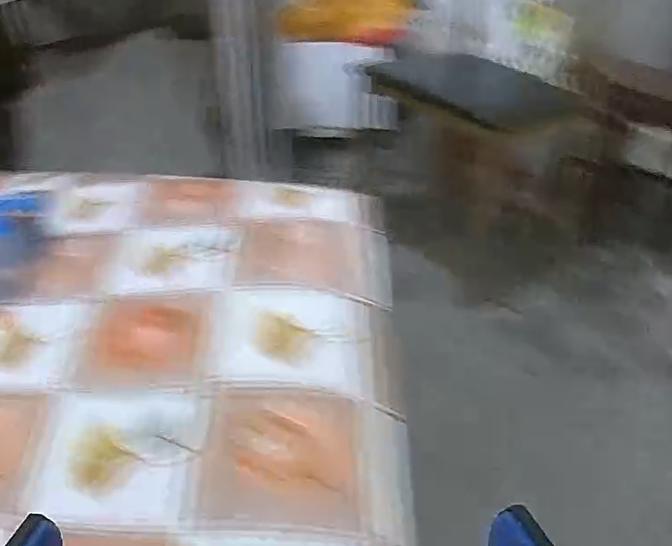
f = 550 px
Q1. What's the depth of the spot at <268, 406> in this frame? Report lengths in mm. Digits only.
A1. 311

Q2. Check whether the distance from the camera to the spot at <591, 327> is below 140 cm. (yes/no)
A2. yes

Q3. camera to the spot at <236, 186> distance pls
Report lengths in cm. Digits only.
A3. 53.4

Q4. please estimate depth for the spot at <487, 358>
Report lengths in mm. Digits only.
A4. 1038

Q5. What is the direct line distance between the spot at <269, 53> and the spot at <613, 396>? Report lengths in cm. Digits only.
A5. 137.2

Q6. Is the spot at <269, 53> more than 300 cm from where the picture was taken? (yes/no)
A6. no

